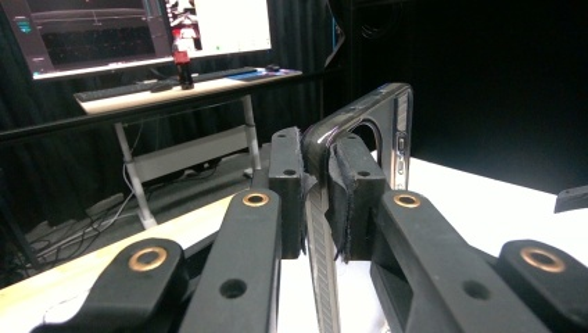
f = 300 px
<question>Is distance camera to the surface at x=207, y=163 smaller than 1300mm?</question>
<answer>No.</answer>
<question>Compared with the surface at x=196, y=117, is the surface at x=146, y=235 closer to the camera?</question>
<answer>Yes.</answer>
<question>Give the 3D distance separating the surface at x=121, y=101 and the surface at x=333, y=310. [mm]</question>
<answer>1285mm.</answer>
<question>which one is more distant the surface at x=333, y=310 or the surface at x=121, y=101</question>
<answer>The surface at x=121, y=101.</answer>
